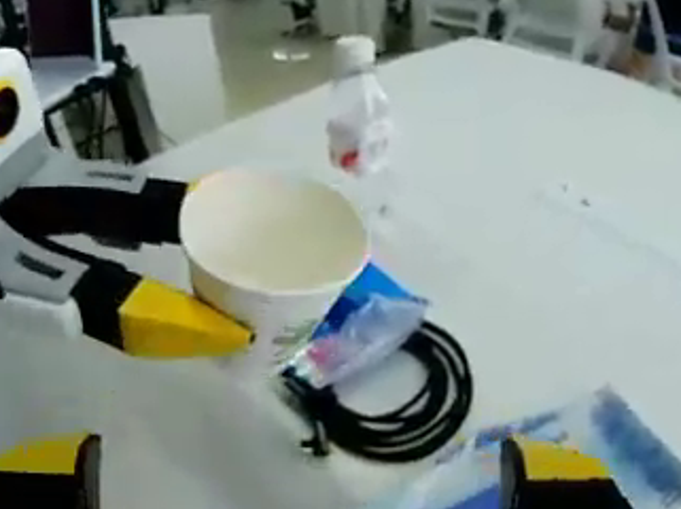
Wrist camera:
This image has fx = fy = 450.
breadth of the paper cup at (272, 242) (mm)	71
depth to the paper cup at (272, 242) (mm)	180
